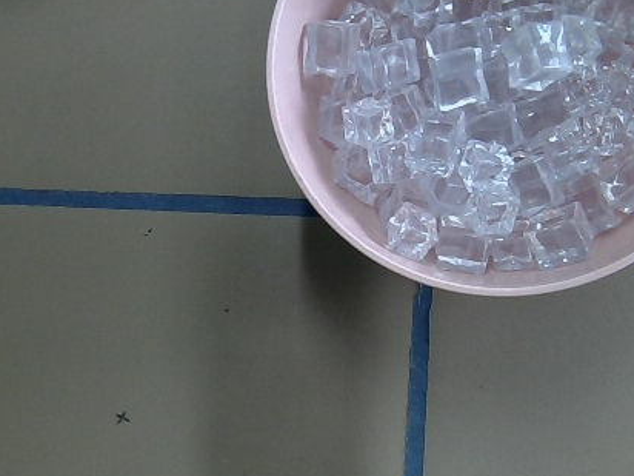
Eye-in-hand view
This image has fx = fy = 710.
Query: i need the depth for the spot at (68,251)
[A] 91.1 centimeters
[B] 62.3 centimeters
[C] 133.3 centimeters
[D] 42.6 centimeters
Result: [D] 42.6 centimeters
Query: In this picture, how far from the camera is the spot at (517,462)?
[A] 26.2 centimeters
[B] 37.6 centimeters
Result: [B] 37.6 centimeters
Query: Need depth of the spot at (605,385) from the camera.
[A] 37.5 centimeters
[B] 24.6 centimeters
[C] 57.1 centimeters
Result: [A] 37.5 centimeters
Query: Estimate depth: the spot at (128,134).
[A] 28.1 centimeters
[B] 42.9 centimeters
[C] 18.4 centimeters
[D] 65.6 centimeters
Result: [B] 42.9 centimeters
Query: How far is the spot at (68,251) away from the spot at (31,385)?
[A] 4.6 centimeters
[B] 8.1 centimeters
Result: [B] 8.1 centimeters
